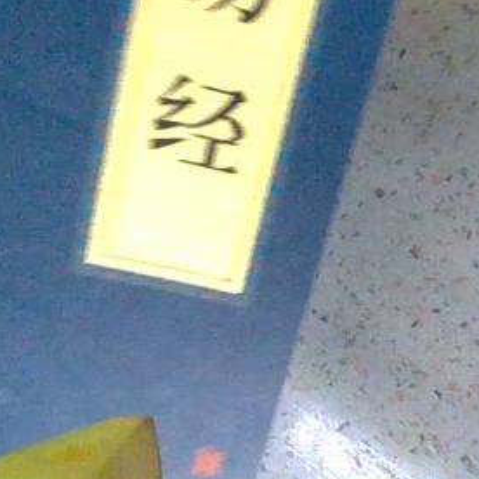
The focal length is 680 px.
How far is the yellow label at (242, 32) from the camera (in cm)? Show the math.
Physical span ~ 3.1 cm
Edges: (133, 8), (306, 47)
Apparent span = sqrt((306 - 133)**2 + (47 - 8)**2) = 177 px
Distance from the camera = focal length * physical span / apparent span = 680 * 3.1 / 177 = 11.9 cm
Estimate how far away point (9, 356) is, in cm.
13.3
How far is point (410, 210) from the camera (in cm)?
22.0
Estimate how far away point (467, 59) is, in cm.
21.8
